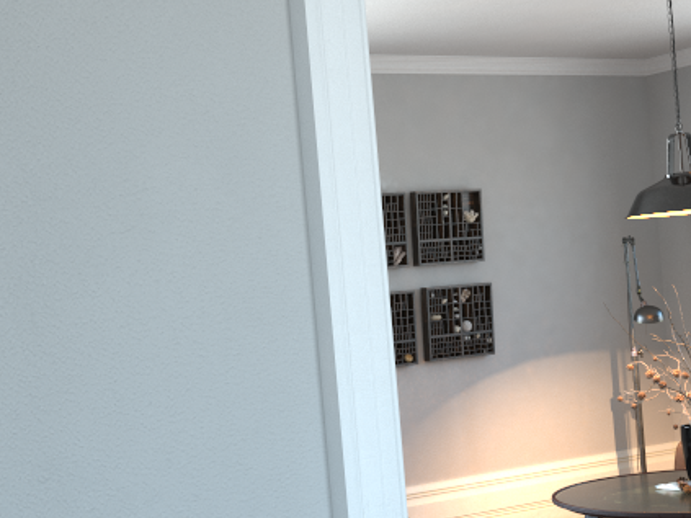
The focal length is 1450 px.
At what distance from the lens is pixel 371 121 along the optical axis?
2283 mm

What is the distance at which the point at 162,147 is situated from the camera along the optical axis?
2092 mm

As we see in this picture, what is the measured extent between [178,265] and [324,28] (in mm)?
439

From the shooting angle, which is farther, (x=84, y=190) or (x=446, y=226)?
(x=446, y=226)

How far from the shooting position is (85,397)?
1997 millimetres

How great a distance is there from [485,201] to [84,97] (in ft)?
21.5

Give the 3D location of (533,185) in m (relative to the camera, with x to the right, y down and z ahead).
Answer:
(1.10, -0.43, 8.68)

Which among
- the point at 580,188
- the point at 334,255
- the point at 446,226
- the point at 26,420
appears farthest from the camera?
the point at 580,188

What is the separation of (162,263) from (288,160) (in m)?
0.27

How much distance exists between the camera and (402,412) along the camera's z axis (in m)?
8.03

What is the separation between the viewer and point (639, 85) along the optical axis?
9221 mm

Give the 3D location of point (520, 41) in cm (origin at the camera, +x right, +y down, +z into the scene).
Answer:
(95, -118, 805)

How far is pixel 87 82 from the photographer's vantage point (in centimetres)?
203

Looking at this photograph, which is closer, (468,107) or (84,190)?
(84,190)

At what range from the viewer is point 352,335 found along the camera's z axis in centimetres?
223

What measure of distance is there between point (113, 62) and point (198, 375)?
46cm

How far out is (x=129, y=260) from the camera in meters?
2.05

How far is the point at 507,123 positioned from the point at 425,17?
167 centimetres

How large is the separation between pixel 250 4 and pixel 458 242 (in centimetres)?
618

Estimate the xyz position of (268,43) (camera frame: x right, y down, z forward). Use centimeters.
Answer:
(-12, -32, 221)

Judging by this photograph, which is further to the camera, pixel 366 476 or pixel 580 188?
pixel 580 188

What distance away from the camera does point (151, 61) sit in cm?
209

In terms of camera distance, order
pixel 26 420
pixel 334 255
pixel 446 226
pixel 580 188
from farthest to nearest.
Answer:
pixel 580 188
pixel 446 226
pixel 334 255
pixel 26 420
